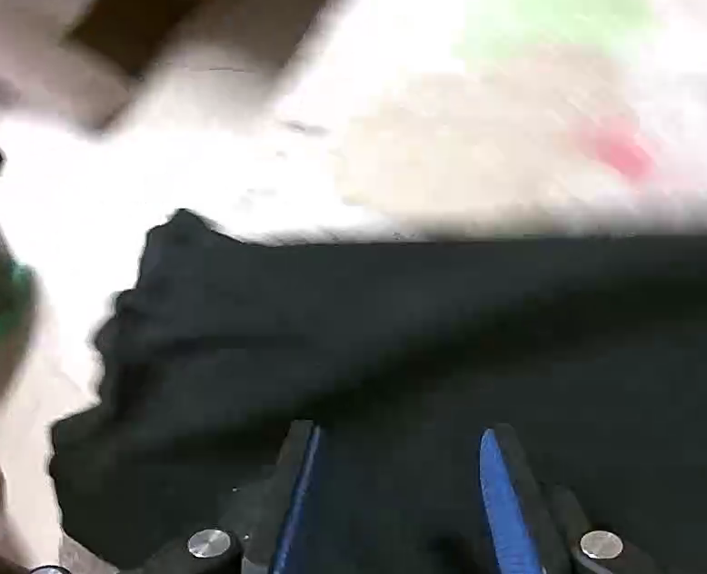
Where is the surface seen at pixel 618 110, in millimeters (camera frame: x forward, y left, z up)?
(189, -100, 68)

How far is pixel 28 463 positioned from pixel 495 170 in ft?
2.930

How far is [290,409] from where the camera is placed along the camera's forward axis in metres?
0.195

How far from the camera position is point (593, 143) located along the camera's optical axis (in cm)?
18.8

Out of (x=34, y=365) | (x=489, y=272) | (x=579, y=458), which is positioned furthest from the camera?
(x=34, y=365)

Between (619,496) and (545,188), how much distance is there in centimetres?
10.9

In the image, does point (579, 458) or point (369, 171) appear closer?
point (579, 458)

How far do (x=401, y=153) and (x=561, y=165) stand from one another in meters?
0.066

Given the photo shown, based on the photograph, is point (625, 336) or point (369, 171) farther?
point (369, 171)

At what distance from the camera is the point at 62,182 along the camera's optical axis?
3.433 ft

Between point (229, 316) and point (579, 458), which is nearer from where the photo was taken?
point (579, 458)

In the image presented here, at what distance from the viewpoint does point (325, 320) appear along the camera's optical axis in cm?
20.4

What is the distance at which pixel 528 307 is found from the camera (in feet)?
0.565

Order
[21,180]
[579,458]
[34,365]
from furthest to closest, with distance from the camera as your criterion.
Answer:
[21,180] > [34,365] > [579,458]

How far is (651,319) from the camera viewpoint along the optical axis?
0.162 m

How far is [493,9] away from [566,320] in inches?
6.14

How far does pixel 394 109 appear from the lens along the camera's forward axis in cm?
23.5

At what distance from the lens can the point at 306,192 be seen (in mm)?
241

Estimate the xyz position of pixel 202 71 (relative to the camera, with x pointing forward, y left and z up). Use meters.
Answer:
(0.979, 0.292, 0.407)

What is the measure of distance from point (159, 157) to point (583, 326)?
2.909 feet

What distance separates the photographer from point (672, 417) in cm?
15.0

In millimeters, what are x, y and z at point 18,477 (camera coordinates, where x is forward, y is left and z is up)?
(778, 569, -315)
